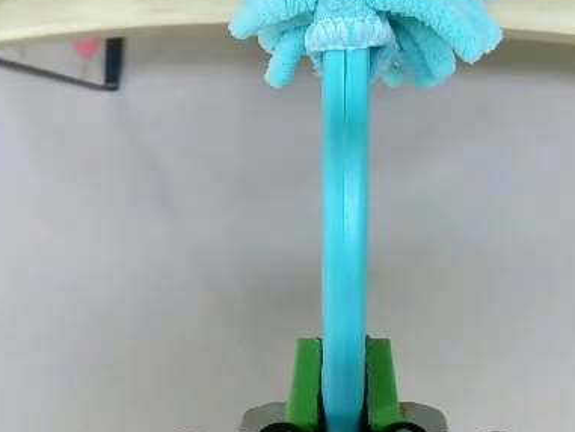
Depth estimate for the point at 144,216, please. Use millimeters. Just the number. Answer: 360
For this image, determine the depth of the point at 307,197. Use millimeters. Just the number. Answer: 345
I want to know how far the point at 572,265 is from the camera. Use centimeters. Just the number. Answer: 32.7
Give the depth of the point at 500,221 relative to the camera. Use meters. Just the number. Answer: 0.331
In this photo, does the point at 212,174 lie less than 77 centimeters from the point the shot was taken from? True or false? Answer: true
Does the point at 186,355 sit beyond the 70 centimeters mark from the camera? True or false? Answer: false
